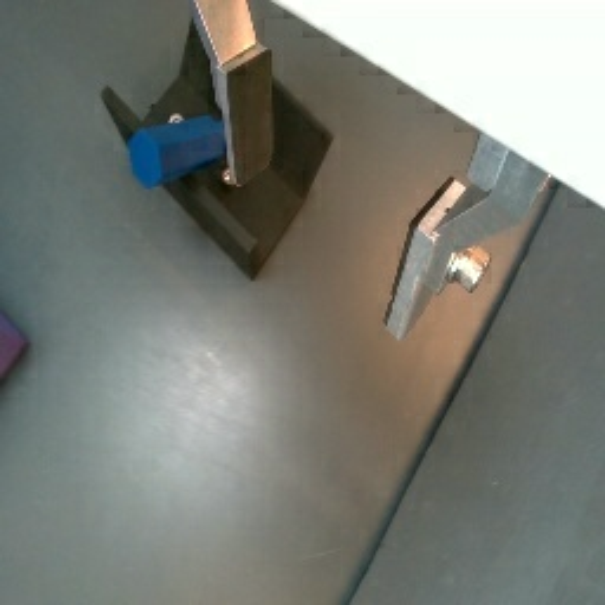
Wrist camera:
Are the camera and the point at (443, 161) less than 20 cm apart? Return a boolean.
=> False
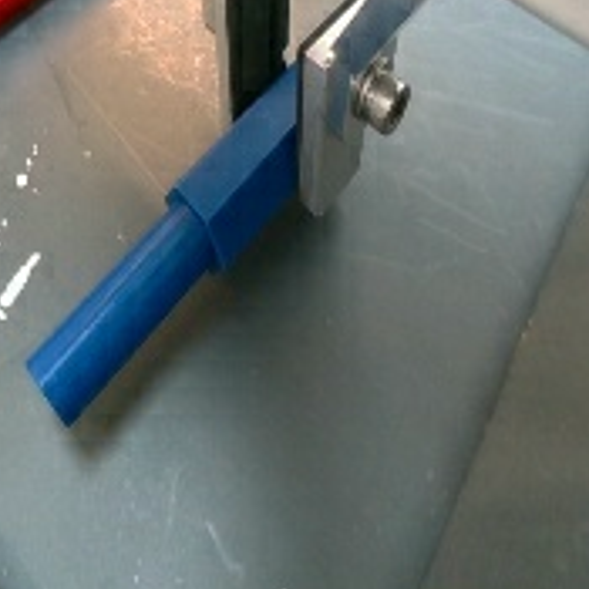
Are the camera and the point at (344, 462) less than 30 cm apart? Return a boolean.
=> True
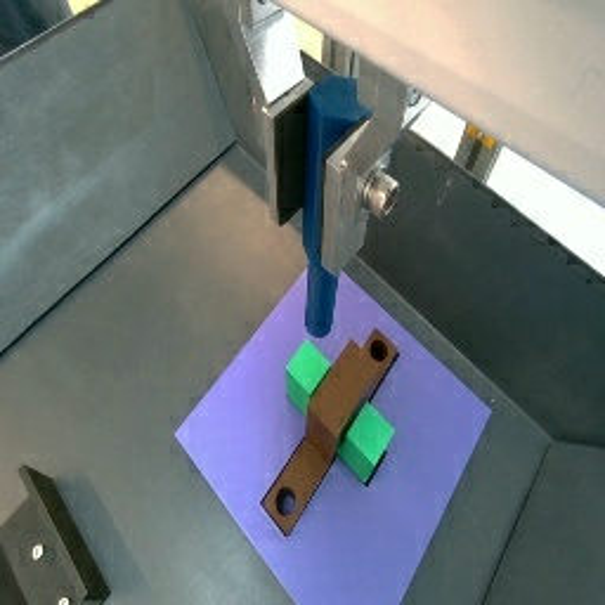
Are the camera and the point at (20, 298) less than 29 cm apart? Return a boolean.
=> False
